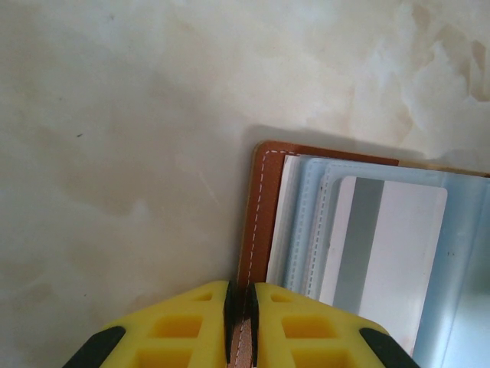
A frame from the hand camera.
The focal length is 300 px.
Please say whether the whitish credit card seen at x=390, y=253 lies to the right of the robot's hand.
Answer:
yep
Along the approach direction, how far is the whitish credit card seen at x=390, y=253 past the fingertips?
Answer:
Close to 1.7 cm.
